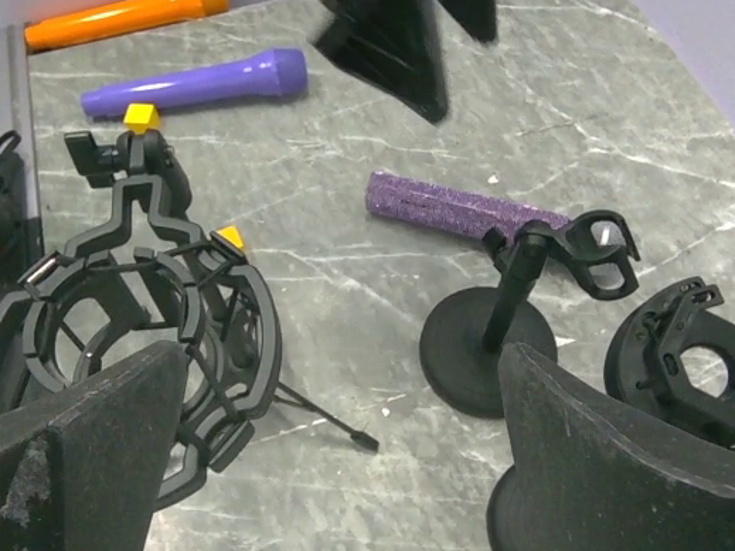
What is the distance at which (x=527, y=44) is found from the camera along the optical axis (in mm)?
707

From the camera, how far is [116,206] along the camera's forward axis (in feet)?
0.720

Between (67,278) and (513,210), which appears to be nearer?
(67,278)

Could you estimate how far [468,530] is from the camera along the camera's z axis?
0.460 metres

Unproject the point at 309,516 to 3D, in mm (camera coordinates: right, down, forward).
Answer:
(-44, 183, 464)

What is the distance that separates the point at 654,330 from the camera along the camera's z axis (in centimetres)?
31.3

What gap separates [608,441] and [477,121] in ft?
1.972

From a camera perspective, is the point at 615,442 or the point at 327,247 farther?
the point at 327,247

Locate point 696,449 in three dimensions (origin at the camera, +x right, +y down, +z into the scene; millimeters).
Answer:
(45, 24, 84)

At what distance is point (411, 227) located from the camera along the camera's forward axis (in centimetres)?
58.7

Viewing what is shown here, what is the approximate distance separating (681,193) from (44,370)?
602 millimetres

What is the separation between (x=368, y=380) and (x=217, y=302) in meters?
0.330

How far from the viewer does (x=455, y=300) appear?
0.538m

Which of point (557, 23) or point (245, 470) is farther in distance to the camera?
point (557, 23)

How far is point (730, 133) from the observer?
64.7 centimetres

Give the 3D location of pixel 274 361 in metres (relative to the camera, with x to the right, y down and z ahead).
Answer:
(-0.030, 0.028, 0.196)

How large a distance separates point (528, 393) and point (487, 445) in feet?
1.281

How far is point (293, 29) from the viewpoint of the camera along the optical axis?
716mm

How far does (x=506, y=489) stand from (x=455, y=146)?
1.116 ft

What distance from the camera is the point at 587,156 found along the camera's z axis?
0.630m

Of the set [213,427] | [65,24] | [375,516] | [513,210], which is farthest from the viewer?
[65,24]

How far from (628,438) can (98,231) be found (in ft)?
0.607

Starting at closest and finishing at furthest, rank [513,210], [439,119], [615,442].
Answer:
[615,442] < [439,119] < [513,210]
